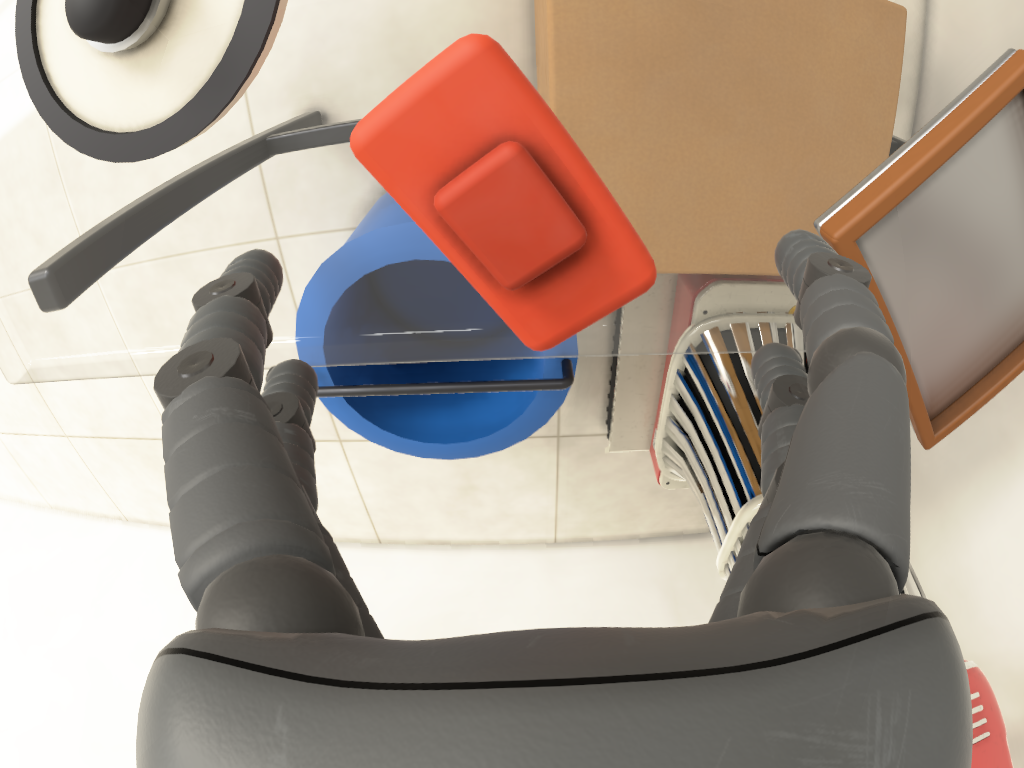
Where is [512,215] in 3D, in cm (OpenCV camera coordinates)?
(0.0, -6.0, 17.5)

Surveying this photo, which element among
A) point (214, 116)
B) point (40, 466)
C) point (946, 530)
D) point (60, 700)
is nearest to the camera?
point (214, 116)

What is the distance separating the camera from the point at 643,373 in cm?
103.8

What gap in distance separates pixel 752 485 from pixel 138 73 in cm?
78.5

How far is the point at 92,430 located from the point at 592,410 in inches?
66.44

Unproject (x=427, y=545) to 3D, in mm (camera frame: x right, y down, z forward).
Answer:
(-287, 548, 1650)

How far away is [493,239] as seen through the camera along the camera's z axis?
0.18m

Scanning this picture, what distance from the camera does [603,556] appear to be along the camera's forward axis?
1.58 m

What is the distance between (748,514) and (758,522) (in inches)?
24.91

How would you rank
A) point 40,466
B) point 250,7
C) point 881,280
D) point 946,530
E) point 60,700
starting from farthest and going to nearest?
1. point 40,466
2. point 60,700
3. point 946,530
4. point 881,280
5. point 250,7

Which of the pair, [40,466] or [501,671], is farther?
[40,466]

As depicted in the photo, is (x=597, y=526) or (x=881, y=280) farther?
(x=597, y=526)

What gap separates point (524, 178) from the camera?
16.6 centimetres

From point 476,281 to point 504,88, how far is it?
79 mm

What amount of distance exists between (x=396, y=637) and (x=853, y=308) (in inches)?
61.78

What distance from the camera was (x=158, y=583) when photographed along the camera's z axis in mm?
1476

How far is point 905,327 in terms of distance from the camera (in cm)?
24.3

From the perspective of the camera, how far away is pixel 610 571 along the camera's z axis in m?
1.54

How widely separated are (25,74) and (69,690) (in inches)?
79.73

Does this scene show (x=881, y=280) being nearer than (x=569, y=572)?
Yes

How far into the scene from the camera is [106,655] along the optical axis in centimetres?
120.9

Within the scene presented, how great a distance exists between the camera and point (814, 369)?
78 mm

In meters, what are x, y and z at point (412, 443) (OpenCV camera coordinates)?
(-0.171, 0.102, 0.859)
